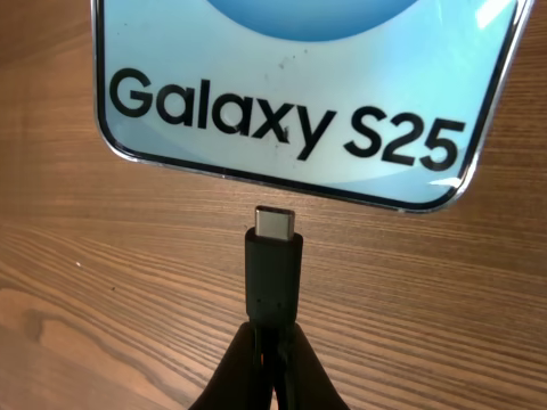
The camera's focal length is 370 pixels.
1. Pixel (517,223) vs pixel (286,335): how much deeper into the scene is the first (metres)? Roughly is fine.
0.14 meters
2. So which is further, pixel (170,313) or pixel (383,343)?
Pixel (170,313)
3. Q: distance between pixel (383,343) and pixel (286,335) (metres)? Roughly is fine.
0.21 meters
4. How far does pixel (100,304) lie from the point of view of this shot (metres)? Roughly is fine.
0.42 meters
5. If I'm looking through this camera, how far away is pixel (430,262) (metres)? Roughly is fine.
0.25 meters
6. How far is pixel (520,256) from me, looking through this camera (metres)? Roughly is fine.
0.23 meters
